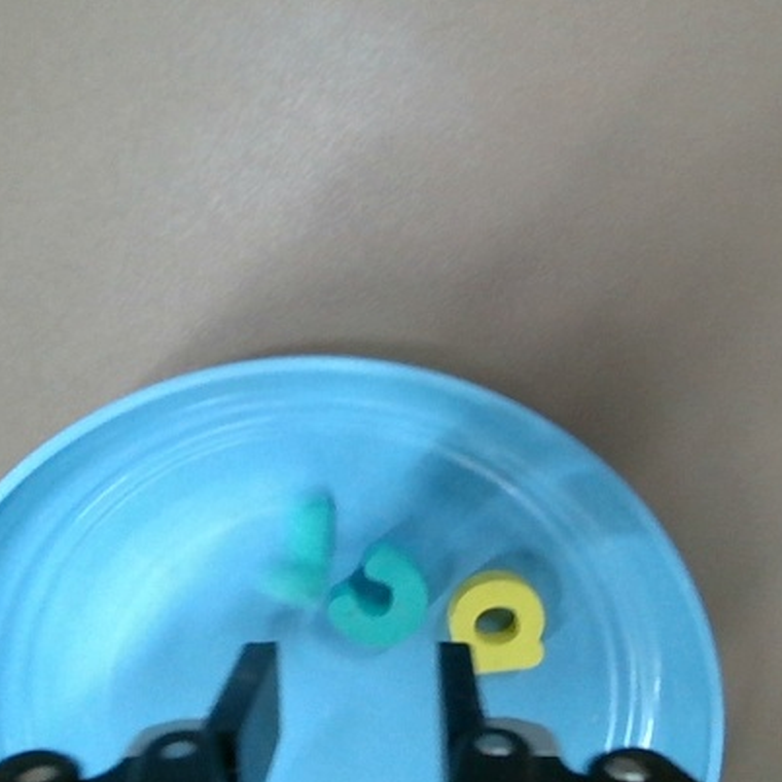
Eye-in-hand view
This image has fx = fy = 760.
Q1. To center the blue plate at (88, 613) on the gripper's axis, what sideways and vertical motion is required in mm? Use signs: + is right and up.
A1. [-69, +6]

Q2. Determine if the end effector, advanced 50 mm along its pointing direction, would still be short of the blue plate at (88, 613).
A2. no

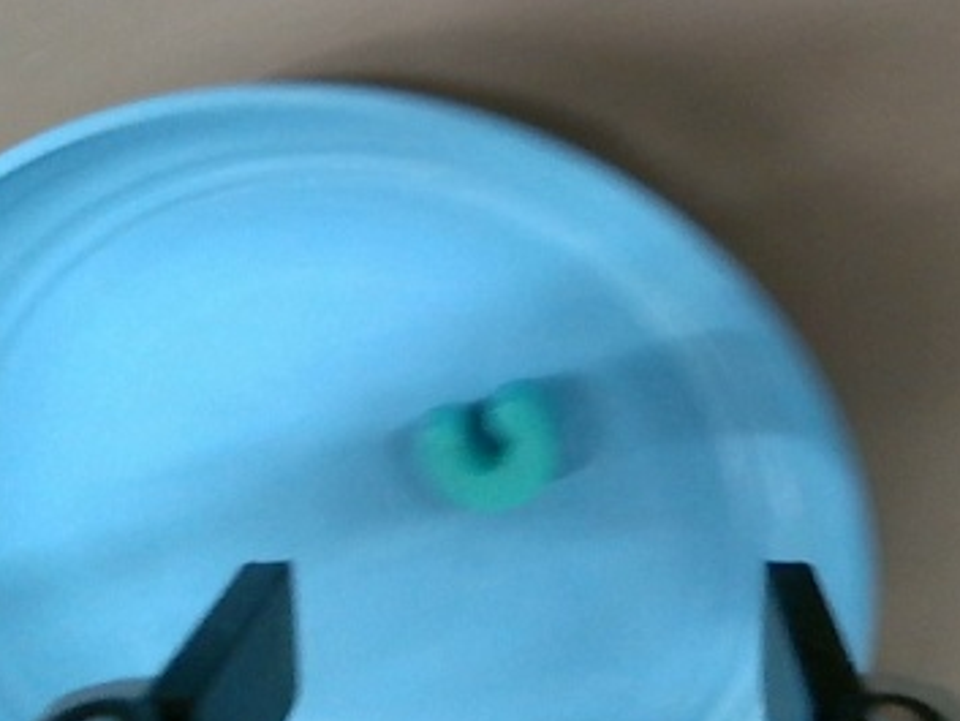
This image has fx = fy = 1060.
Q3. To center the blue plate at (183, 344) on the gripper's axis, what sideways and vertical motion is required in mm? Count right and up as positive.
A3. [-66, +33]

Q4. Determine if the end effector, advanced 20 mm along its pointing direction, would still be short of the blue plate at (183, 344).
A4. yes

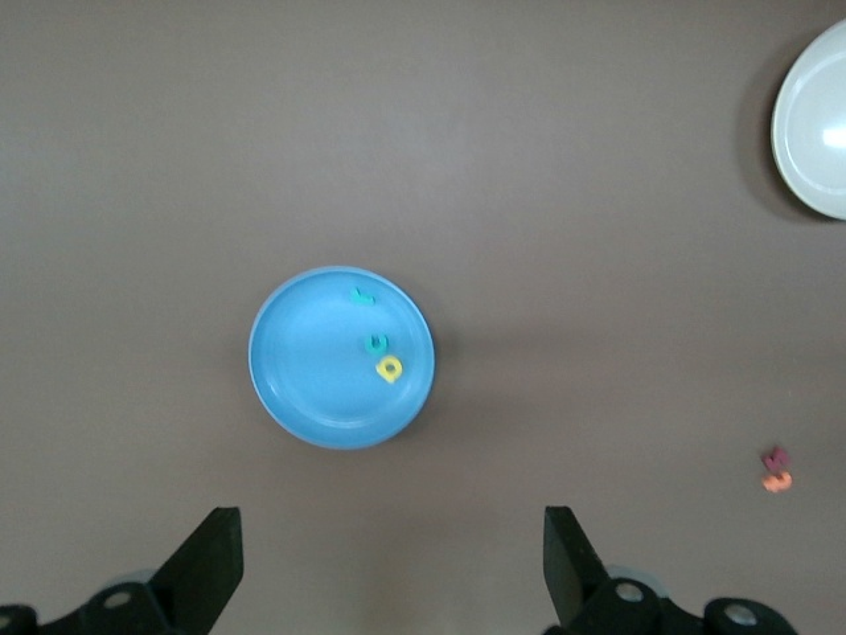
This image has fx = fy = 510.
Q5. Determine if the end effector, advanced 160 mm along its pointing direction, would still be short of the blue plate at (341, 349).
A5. yes

